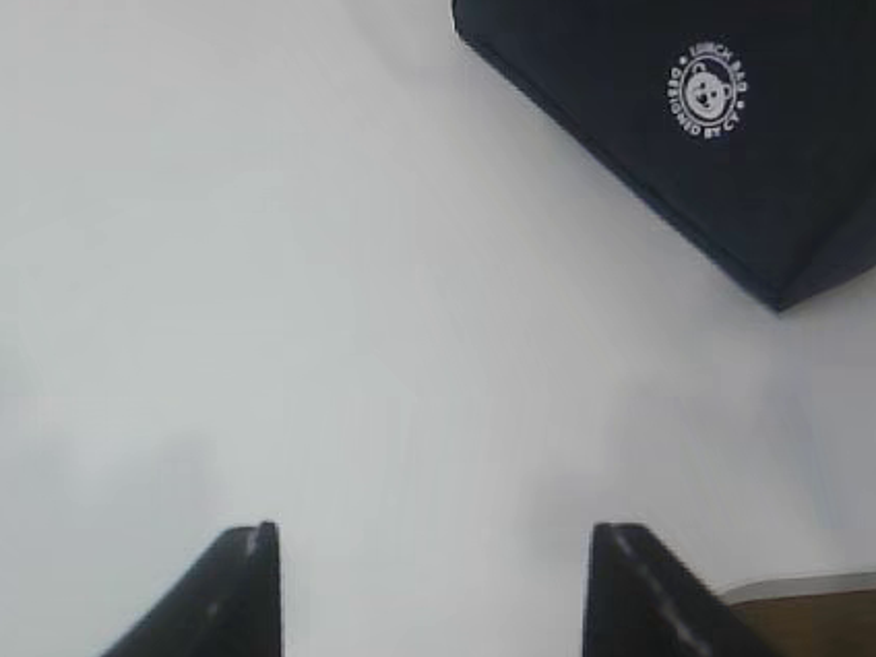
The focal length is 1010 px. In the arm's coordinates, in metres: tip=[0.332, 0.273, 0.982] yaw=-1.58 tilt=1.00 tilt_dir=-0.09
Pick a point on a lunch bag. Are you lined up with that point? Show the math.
Lunch bag: pixel (788, 56)
Going straight down, the gripper lands: below the image
Gap right in the image ~ 0.116 m
Gap up in the image ~ 0.205 m
Image right, in the arm's axes = (cos(yaw), sin(yaw)) = (cos(-1.58), sin(-1.58)) = (-0.009, -1.000)
Image up, in the arm's axes = (-sin(yaw), cos(yaw)) = (1.000, -0.009)
Move = gap right * image right + gap up * image up = 0.116 * (-0.009, -1.000) + 0.205 * (1.000, -0.009) = (0.204, -0.118) m
Target = tip + move = (0.332, 0.273) + (0.204, -0.118) = (0.536, 0.155) m
Distance to move = sqrt(0.204**2 + (-0.118)**2) = 0.236 m
Lined up (within 0.02 m)? 0.236 >= 0.02, so no
